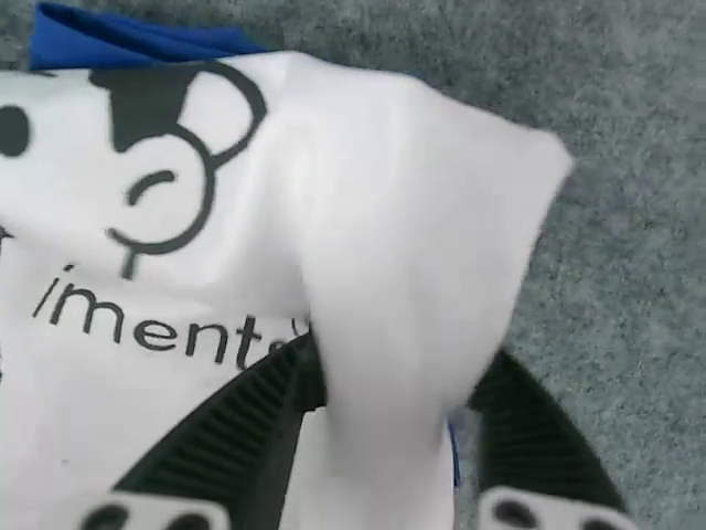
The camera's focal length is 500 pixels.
In this picture, how far from the camera is the blue shirt at (134, 38)? Answer in cm. Answer in a sentence.

The depth is 14.3 cm.

Quick sanity check: the surface at (246, 36) more than 28 cm out from the camera? Write 1 for yes and 0 for no.

0

How do the surface at (419, 22) and the surface at (633, 480) compare, which is closer to the camera? Answer in a sentence.

That would be the surface at (419, 22).

Say the depth of the surface at (677, 160). Answer in cm. Tell me briefly.

23.6 cm, roughly.

What depth would a depth sensor at the camera report for the surface at (566, 50)? Answer in cm. Tell me briefly.

Roughly 20.7 cm.

Need depth of the surface at (626, 83) from the camera. Answer in cm. Tell me briefly.

Around 21.9 cm.

Could you check if the surface at (662, 32) is closer to the camera than 50 cm? Write 1 for yes and 0 for no.

1

